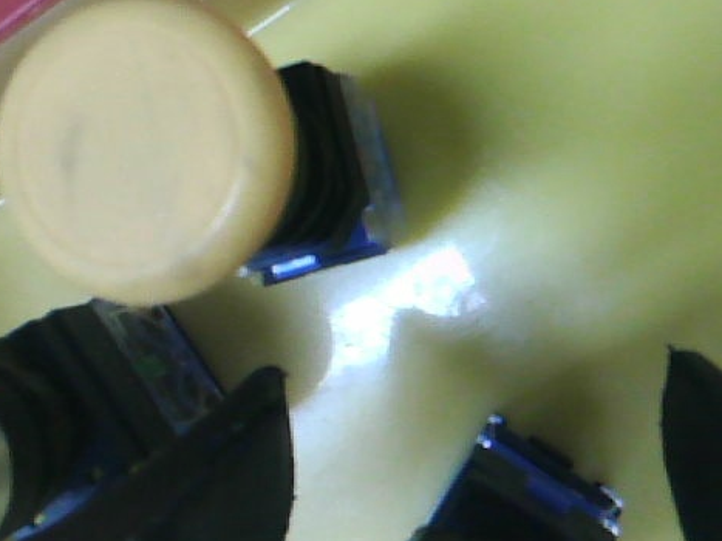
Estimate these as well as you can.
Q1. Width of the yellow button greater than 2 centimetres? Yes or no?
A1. Yes

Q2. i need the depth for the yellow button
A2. 9.3 centimetres

